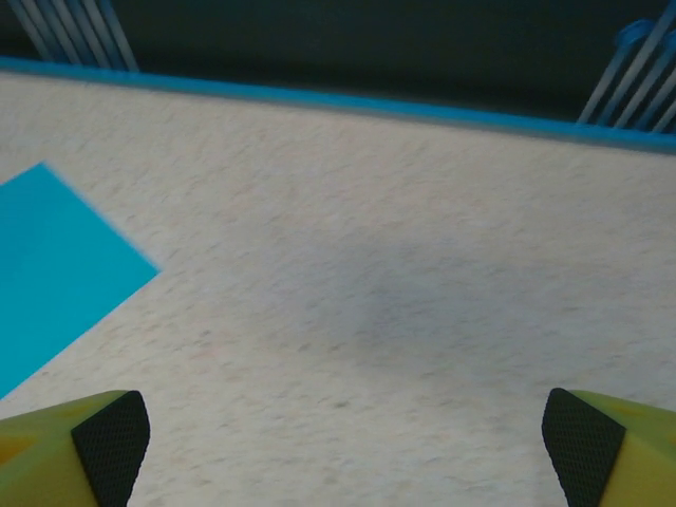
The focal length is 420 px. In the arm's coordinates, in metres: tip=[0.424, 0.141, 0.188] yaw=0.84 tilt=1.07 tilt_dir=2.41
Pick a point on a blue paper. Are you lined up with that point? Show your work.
Blue paper: at (69, 268)
Where the gripper would land, going straight down: (344, 492)
Gap right in the image ≈ -0.217 m
Gap up in the image ≈ 0.153 m
Image right, in the arm's axes = (cos(yaw), sin(yaw)) = (cos(0.84), sin(0.84)) = (0.667, 0.745)
Image up, in the arm's axes = (-sin(yaw), cos(yaw)) = (-0.745, 0.667)
Move = gap right · image right + gap up · image up = -0.217 · (0.667, 0.745) + 0.153 · (-0.745, 0.667) = (-0.259, -0.060) m
Target = tip + move = (0.424, 0.141) + (-0.259, -0.060) = (0.165, 0.081) m
Distance to move = √((-0.259)² + (-0.060)²) = 0.266 m
Lined up (within 0.02 m)? 0.266 ≥ 0.02, so no
